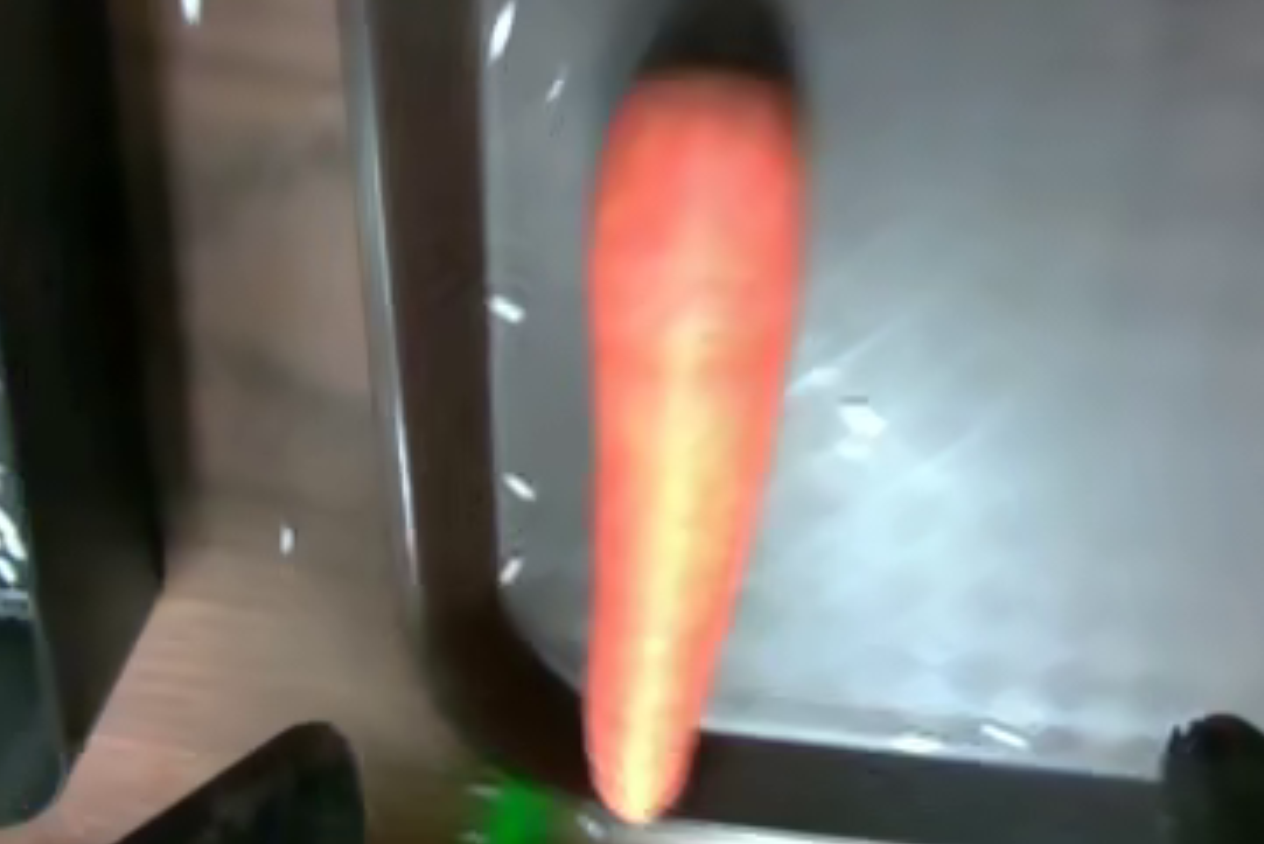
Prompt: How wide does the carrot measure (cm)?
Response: 2.6 cm

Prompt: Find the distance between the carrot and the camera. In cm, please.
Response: Its depth is about 15.3 cm.

